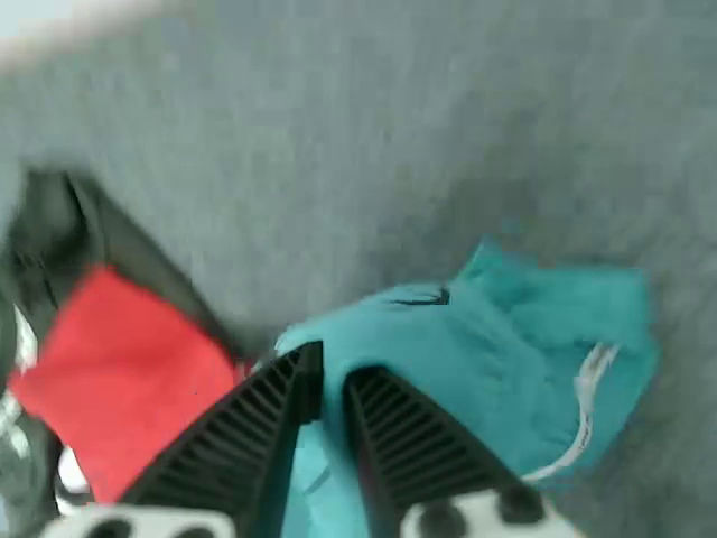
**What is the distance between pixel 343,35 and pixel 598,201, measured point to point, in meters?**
0.194

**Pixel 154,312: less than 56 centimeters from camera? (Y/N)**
Y

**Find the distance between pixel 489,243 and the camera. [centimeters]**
28.7

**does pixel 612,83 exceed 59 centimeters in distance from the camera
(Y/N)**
N

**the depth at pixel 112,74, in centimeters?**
36.5

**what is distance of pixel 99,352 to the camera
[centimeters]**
29.3

